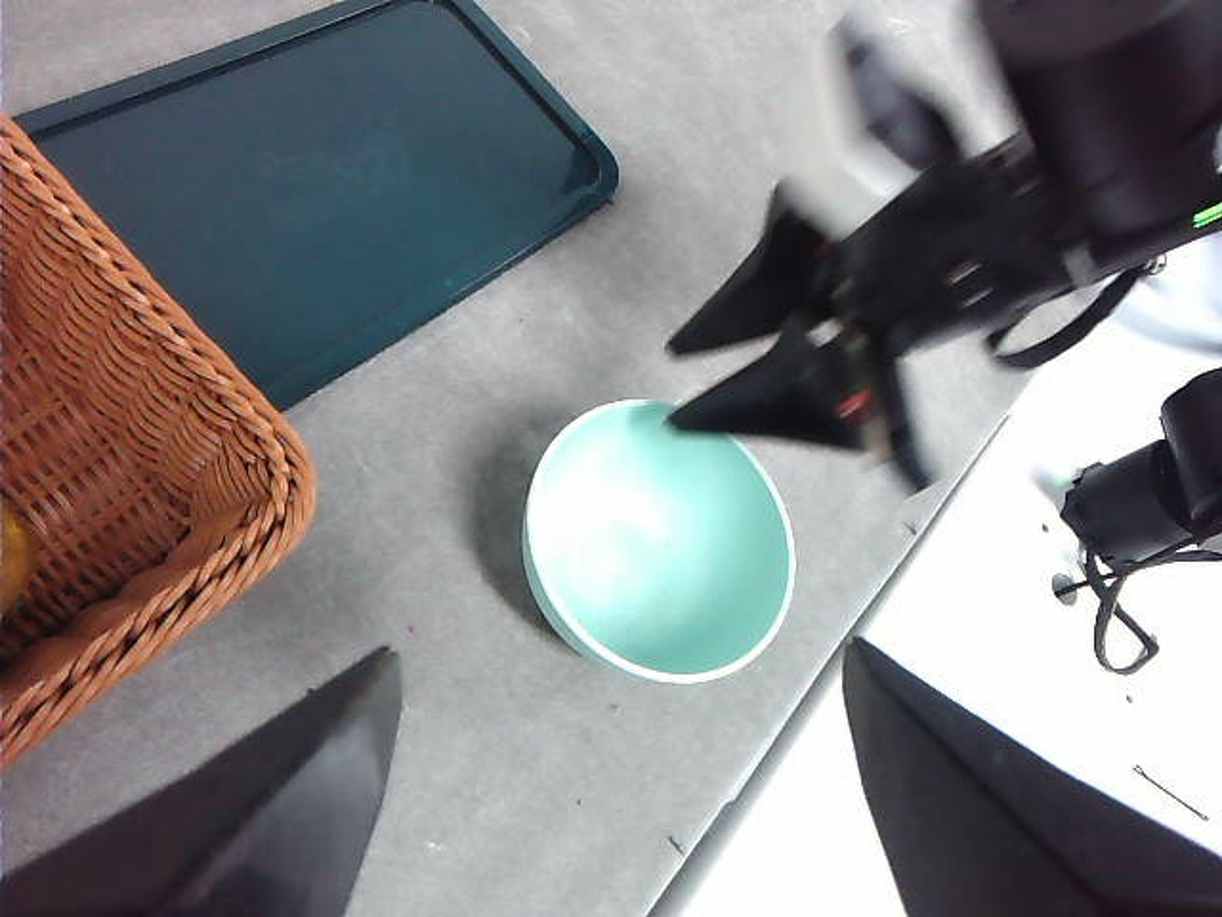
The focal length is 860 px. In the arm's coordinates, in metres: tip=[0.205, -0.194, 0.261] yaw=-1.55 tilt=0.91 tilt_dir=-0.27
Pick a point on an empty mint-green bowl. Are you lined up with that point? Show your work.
Empty mint-green bowl: at (659, 539)
Spot straight below the gripper: (404, 836)
Error right in the picture ≈ 0.103 m
Error up in the picture ≈ 0.131 m
Picture right, in the arm's axes = (cos(yaw), sin(yaw)) = (cos(-1.55), sin(-1.55)) = (0.021, -1.000)
Picture up, in the arm's axes = (-sin(yaw), cos(yaw)) = (1.000, 0.021)
Move = error right * picture right + error up * picture up = 0.103 * (0.021, -1.000) + 0.131 * (1.000, 0.021) = (0.133, -0.100) m
Target = tip + move = (0.205, -0.194) + (0.133, -0.100) = (0.338, -0.294) m
Distance to move = sqrt(0.133^2 + (-0.100)^2) = 0.166 m
Lined up (within 0.02 m)? 0.166 >= 0.02, so no
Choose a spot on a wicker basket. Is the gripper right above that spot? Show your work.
Wicker basket: at (115, 480)
Spot straight below the gripper: (404, 836)
Error right in the picture ≈ -0.121 m
Error up in the picture ≈ 0.115 m
Picture right, in the arm's axes = (cos(yaw), sin(yaw)) = (cos(-1.55), sin(-1.55)) = (0.021, -1.000)
Picture up, in the arm's axes = (-sin(yaw), cos(yaw)) = (1.000, 0.021)
Move = error right * picture right + error up * picture up = -0.121 * (0.021, -1.000) + 0.115 * (1.000, 0.021) = (0.112, 0.123) m
Target = tip + move = (0.205, -0.194) + (0.112, 0.123) = (0.317, -0.071) m
Distance to move = sqrt(0.112^2 + 0.123^2) = 0.166 m
Lined up (within 0.02 m)? 0.166 >= 0.02, so no
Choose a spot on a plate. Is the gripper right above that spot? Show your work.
Plate: at (327, 190)
Spot straight below the gripper: (404, 836)
Error right in the picture ≈ -0.070 m
Error up in the picture ≈ 0.276 m
Picture right, in the arm's axes = (cos(yaw), sin(yaw)) = (cos(-1.55), sin(-1.55)) = (0.021, -1.000)
Picture up, in the arm's axes = (-sin(yaw), cos(yaw)) = (1.000, 0.021)
Move = error right * picture right + error up * picture up = -0.070 * (0.021, -1.000) + 0.276 * (1.000, 0.021) = (0.275, 0.076) m
Target = tip + move = (0.205, -0.194) + (0.275, 0.076) = (0.480, -0.118) m
Distance to move = sqrt(0.275^2 + 0.076^2) = 0.285 m
Lined up (within 0.02 m)? 0.285 >= 0.02, so no
